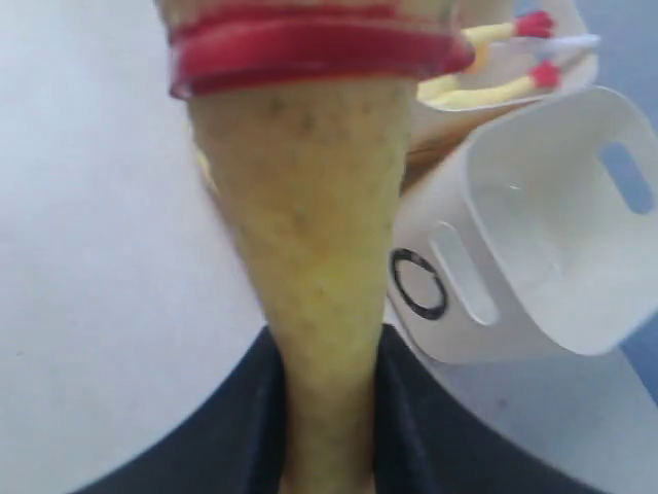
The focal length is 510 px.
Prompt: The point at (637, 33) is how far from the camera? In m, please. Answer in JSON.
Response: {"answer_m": 0.584}

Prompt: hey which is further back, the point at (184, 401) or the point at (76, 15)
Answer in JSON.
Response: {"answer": "point at (76, 15)"}

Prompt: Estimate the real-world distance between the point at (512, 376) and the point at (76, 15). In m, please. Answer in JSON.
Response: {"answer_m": 0.500}

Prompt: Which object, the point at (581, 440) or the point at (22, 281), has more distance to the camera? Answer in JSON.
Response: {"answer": "point at (581, 440)"}

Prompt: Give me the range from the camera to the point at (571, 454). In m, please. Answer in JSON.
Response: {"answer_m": 0.488}

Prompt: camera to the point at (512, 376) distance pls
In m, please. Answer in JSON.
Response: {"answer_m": 0.488}

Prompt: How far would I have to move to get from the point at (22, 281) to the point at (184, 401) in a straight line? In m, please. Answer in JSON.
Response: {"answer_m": 0.133}

